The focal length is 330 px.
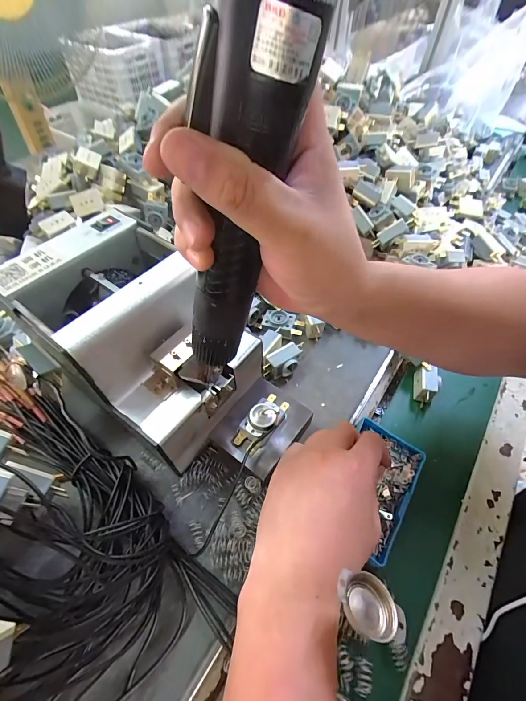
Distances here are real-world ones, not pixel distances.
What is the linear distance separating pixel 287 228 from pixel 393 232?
359 mm

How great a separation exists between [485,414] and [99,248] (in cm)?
43.3

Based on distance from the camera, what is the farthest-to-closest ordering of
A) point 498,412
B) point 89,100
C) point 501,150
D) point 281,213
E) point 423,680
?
point 89,100
point 501,150
point 498,412
point 423,680
point 281,213

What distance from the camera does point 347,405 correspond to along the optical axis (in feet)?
1.14

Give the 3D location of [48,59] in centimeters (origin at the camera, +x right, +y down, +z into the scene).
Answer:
(-104.8, -142.7, 159.3)

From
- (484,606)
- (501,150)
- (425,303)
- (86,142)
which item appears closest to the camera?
(425,303)

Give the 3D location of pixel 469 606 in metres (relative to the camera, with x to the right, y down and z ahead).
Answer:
(0.171, 0.212, 0.270)

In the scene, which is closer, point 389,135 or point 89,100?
point 389,135

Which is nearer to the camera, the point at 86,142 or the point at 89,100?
the point at 86,142

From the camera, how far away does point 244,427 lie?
0.29 metres

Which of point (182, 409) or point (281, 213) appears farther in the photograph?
point (182, 409)

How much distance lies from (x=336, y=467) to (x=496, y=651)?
18.8 centimetres

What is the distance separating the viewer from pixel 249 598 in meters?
0.18

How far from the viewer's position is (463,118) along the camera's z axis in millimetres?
715

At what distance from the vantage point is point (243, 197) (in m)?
0.12

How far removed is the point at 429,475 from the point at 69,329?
0.35 meters

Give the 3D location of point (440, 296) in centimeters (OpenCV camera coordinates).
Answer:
(11.1, -3.4, 20.5)

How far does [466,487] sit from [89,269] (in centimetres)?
41.0

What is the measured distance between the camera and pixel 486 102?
74.0 cm

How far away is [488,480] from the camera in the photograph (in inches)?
12.91

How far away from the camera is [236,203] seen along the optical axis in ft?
0.40

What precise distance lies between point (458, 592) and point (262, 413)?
22.3 centimetres

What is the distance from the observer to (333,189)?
0.15 m
